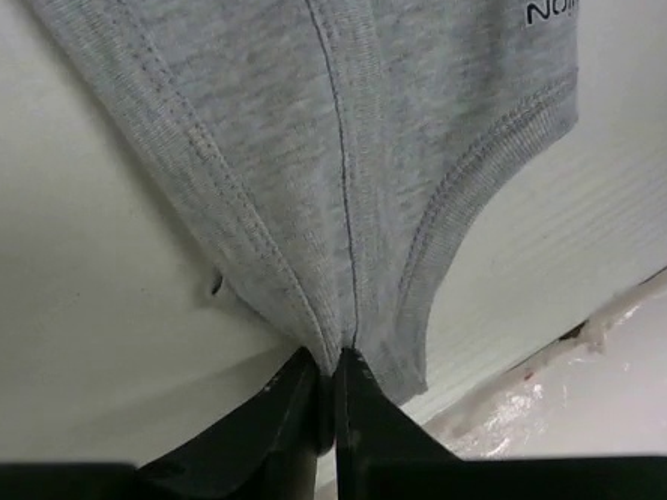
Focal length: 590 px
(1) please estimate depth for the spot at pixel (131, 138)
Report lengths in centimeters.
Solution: 11.8 centimeters
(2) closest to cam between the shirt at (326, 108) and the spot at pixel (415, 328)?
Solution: The shirt at (326, 108)
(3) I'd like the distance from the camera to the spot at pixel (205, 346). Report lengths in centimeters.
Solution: 14.2 centimeters
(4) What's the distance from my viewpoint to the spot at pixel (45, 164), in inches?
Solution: 4.6 inches
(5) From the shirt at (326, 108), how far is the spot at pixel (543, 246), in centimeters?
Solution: 8.5 centimeters
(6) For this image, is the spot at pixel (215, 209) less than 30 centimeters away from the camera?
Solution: Yes
